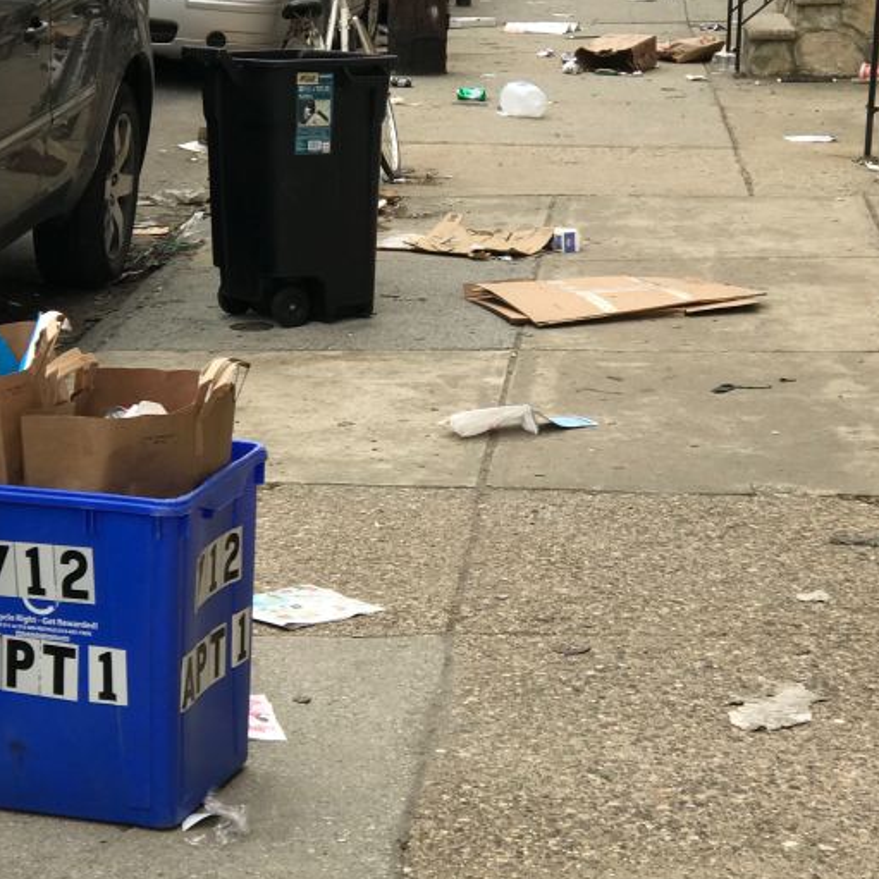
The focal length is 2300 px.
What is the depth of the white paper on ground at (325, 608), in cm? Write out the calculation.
Edge pixels: (253, 619), (381, 605)
Physical span ≈ 30.9 cm
Span in pixels = √((381 − 253)² + (619 − 605)²) = 129 px
Distance from the camera = focal length × physical span / span in pixels = 2300 × 30.9 / 129 = 550.9 cm
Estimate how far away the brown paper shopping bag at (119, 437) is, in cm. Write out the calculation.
Edge pixels: (20, 425), (235, 426)
Physical span ≈ 38.2 cm
Span in pixels = √((235 − 20)² + (426 − 425)²) = 215 px
Distance from the camera = focal length × physical span / span in pixels = 2300 × 38.2 / 215 = 408.7 cm
